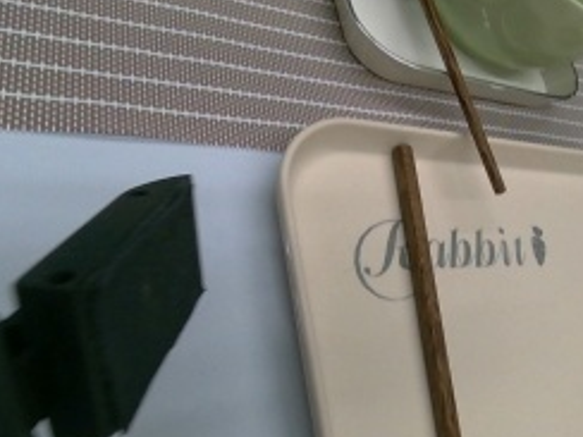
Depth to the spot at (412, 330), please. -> It's about 176 millimetres away.
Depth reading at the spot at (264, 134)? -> I'd say 195 millimetres.
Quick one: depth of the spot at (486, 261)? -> Roughly 203 millimetres.
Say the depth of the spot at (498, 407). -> 174 millimetres or so.
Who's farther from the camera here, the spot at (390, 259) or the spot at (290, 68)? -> The spot at (290, 68) is more distant.
